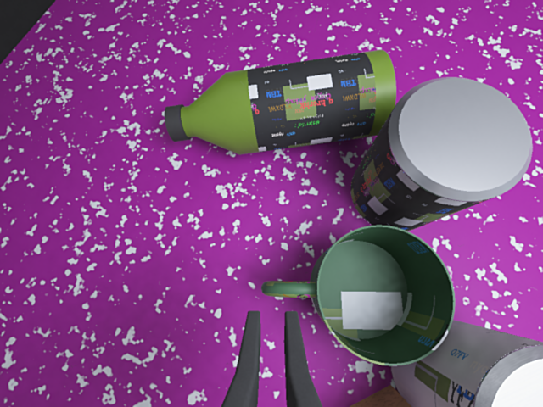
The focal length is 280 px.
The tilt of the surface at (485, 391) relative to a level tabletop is 45 deg.
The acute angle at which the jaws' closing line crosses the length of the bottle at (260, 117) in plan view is 7 deg.
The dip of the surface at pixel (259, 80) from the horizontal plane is 9 deg.
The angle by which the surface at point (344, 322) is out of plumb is 90 deg.
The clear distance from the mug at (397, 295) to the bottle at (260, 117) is 8.2cm.
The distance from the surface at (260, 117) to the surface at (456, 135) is 12.9cm.
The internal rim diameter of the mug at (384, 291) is 7.7cm.
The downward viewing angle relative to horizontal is 75 deg.
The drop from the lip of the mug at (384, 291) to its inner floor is 6.6cm.
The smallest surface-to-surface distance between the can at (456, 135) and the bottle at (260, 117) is 0.8cm.
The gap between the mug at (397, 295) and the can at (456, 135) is 1.3cm.
